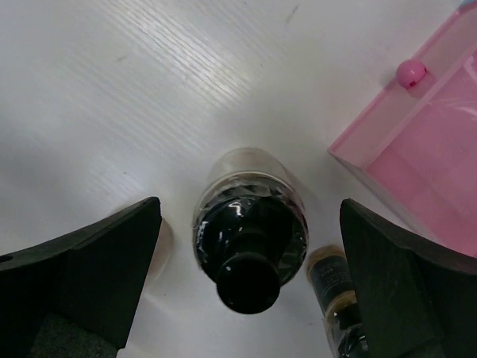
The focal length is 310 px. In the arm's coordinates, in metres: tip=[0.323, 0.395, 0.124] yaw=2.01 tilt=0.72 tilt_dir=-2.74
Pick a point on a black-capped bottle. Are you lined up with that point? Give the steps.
Black-capped bottle: pixel (249, 227)
Spot straight below the gripper: (248, 205)
Gap right in the image ≈ 0.000 m
Gap up in the image ≈ -0.008 m
Image right, in the arm's axes = (cos(yaw), sin(yaw)) = (cos(2.01), sin(2.01)) = (-0.425, 0.905)
Image up, in the arm's axes = (-sin(yaw), cos(yaw)) = (-0.905, -0.425)
Move = gap right × image right + gap up × image up = 0.000 × (-0.425, 0.905) + (-0.008) × (-0.905, -0.425) = (0.007, 0.003) m
Goal = tip + move = (0.323, 0.395) + (0.007, 0.003) = (0.330, 0.398) m
Length of the move = √(0.007² + 0.003²) = 0.008 m
Lined up (within 0.02 m)? 0.008 < 0.02, so yes
